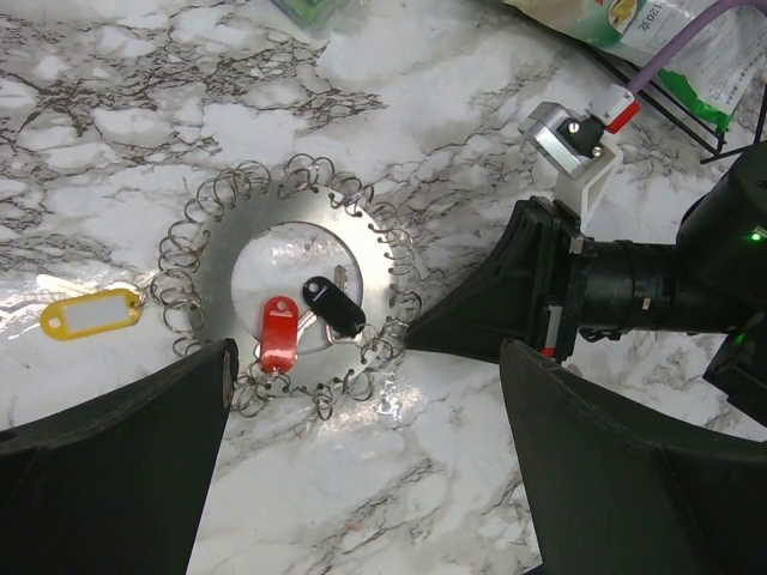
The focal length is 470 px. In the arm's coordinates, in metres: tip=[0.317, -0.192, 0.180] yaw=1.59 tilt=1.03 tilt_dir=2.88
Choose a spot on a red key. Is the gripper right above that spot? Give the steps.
Red key: at (281, 310)
Spot straight below the gripper: (271, 344)
Error right in the picture ~ 0.006 m
Error up in the picture ~ 0.021 m
Picture right, in the arm's axes = (cos(yaw), sin(yaw)) = (cos(1.59), sin(1.59)) = (-0.019, 1.000)
Picture up, in the arm's axes = (-sin(yaw), cos(yaw)) = (-1.000, -0.019)
Move = error right * picture right + error up * picture up = 0.006 * (-0.019, 1.000) + 0.021 * (-1.000, -0.019) = (-0.021, 0.006) m
New position = tip + move = (0.317, -0.192) + (-0.021, 0.006) = (0.296, -0.186) m
Distance to move = sqrt((-0.021)**2 + 0.006**2) = 0.022 m
Lined up (within 0.02 m)? 0.022 >= 0.02, so no
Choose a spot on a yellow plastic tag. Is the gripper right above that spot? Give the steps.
Yellow plastic tag: at (84, 316)
Spot straight below the gripper: (271, 344)
Error right in the picture ~ -0.101 m
Error up in the picture ~ 0.015 m
Picture right, in the arm's axes = (cos(yaw), sin(yaw)) = (cos(1.59), sin(1.59)) = (-0.019, 1.000)
Picture up, in the arm's axes = (-sin(yaw), cos(yaw)) = (-1.000, -0.019)
Move = error right * picture right + error up * picture up = -0.101 * (-0.019, 1.000) + 0.015 * (-1.000, -0.019) = (-0.013, -0.101) m
New position = tip + move = (0.317, -0.192) + (-0.013, -0.101) = (0.304, -0.293) m
Distance to move = sqrt((-0.013)**2 + (-0.101)**2) = 0.102 m
Lined up (within 0.02 m)? 0.102 >= 0.02, so no
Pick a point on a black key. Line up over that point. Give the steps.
Black key: at (326, 300)
Spot straight below the gripper: (271, 344)
Error right in the picture ~ 0.036 m
Error up in the picture ~ 0.028 m
Picture right, in the arm's axes = (cos(yaw), sin(yaw)) = (cos(1.59), sin(1.59)) = (-0.019, 1.000)
Picture up, in the arm's axes = (-sin(yaw), cos(yaw)) = (-1.000, -0.019)
Move = error right * picture right + error up * picture up = 0.036 * (-0.019, 1.000) + 0.028 * (-1.000, -0.019) = (-0.029, 0.035) m
New position = tip + move = (0.317, -0.192) + (-0.029, 0.035) = (0.288, -0.157) m
Distance to move = sqrt((-0.029)**2 + 0.035**2) = 0.045 m
Lined up already (within 0.02 m)? 0.045 >= 0.02, so no
